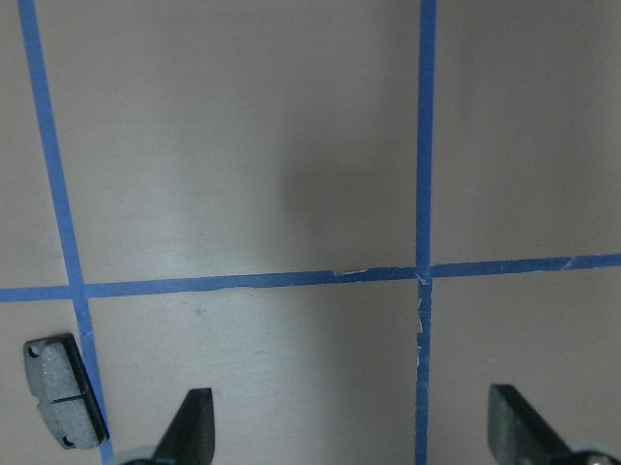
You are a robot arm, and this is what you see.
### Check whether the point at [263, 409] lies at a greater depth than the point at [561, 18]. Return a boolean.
True

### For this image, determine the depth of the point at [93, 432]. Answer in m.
0.328 m

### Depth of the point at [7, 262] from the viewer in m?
0.304 m

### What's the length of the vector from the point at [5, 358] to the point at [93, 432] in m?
0.083 m

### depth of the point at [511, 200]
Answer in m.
0.303 m

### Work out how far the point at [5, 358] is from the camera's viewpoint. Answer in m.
0.322 m

